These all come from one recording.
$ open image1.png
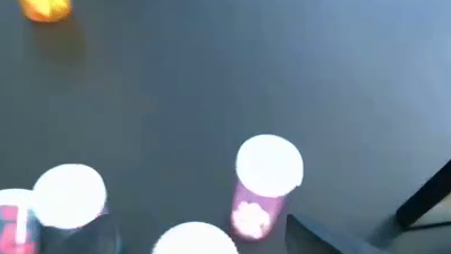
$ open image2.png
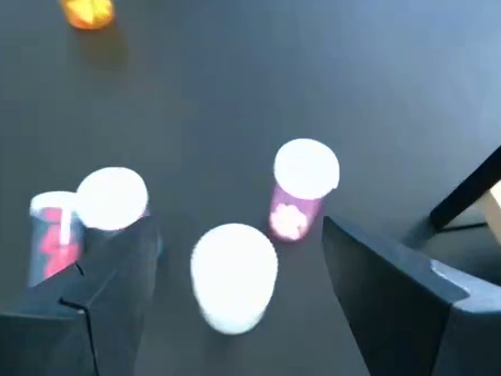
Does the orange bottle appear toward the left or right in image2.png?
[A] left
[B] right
A

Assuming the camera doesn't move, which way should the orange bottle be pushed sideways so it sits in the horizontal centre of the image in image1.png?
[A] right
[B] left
A

